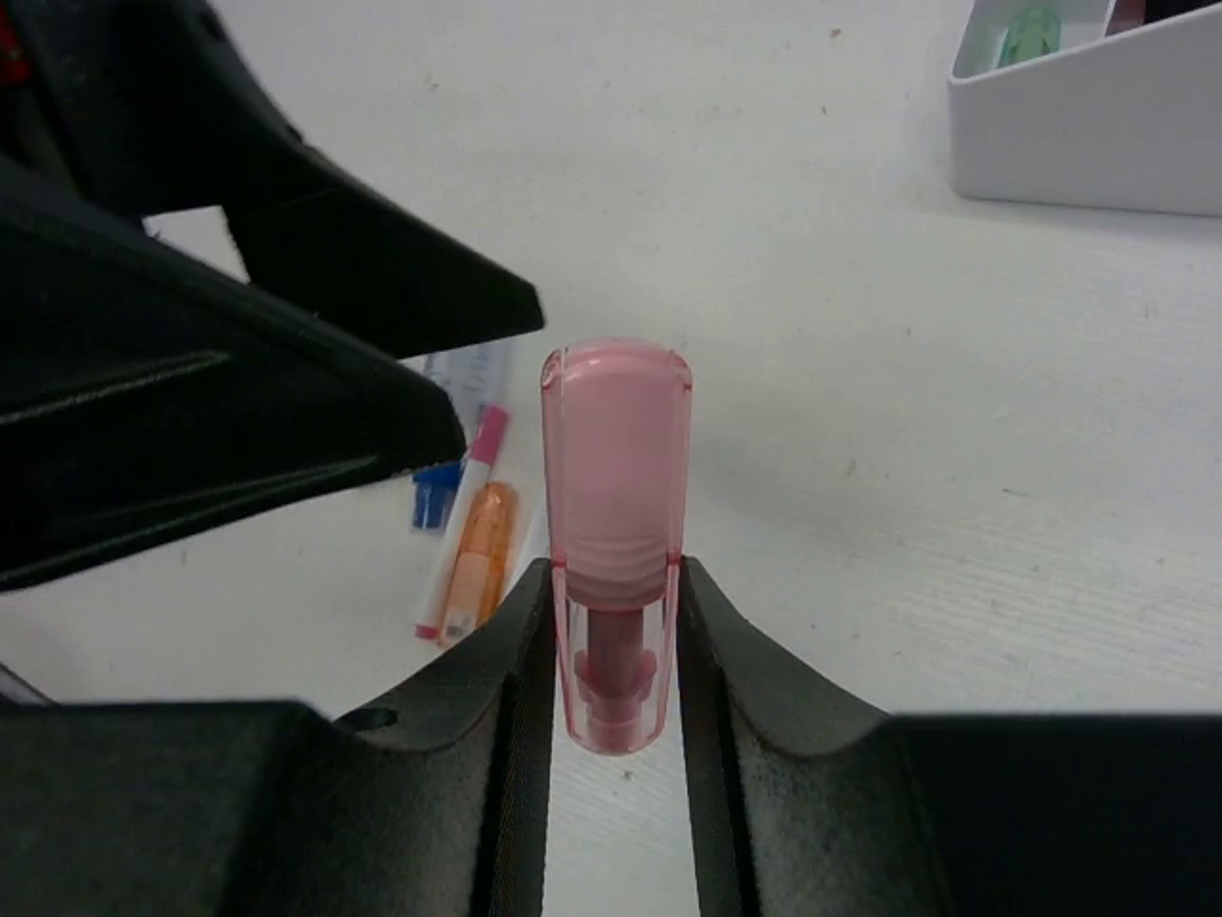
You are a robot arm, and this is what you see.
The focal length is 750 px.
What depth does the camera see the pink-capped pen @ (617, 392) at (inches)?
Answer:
Around 5.2 inches.
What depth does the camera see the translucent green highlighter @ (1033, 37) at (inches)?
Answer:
Around 12.6 inches.
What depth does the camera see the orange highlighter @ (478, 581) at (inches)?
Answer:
Around 14.1 inches.
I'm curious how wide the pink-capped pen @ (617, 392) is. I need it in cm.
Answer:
Somewhere near 2.5 centimeters.
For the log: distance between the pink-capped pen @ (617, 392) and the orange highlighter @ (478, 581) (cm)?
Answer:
My estimate is 24.6 centimeters.
